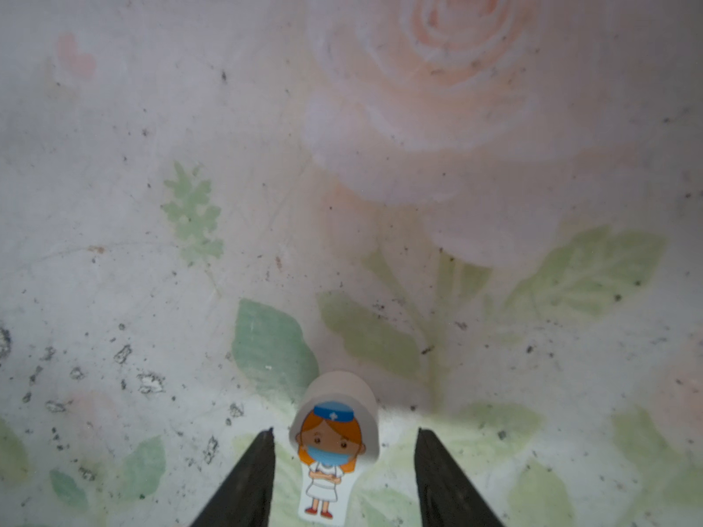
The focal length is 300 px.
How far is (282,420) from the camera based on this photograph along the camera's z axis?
0.388 feet

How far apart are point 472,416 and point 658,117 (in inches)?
4.41

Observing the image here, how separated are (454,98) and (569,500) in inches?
5.85

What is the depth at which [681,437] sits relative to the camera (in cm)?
10.9

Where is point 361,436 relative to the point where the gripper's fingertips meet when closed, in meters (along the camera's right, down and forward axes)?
(0.006, 0.002, 0.009)

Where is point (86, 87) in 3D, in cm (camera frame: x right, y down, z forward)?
(-9.6, -6.0, 10.9)

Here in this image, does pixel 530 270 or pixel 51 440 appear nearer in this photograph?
pixel 530 270

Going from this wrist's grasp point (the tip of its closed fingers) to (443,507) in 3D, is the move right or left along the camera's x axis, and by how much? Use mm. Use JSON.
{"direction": "right", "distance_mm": 24}

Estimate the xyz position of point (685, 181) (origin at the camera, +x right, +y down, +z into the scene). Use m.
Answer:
(0.108, -0.025, 0.100)

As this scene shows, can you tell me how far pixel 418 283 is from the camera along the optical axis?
0.356 ft

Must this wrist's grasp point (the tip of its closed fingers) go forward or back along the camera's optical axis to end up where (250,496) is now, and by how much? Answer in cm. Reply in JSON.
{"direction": "back", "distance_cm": 2.5}

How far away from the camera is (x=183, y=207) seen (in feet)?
0.36

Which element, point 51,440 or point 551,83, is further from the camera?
point 51,440

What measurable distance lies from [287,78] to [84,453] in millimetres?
171

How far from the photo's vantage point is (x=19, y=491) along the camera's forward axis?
13.1 centimetres

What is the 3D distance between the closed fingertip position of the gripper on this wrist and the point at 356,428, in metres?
0.01

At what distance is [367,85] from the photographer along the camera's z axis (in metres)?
0.10

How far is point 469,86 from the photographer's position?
0.10 meters

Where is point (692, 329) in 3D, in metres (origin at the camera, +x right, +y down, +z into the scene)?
(0.118, 0.021, 0.104)

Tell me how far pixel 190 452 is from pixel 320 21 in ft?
0.54

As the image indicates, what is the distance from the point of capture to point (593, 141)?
0.10 metres

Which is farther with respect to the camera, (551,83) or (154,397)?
(154,397)

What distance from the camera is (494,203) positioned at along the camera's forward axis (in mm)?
104

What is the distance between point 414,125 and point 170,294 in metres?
0.11

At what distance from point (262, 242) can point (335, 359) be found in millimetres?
51
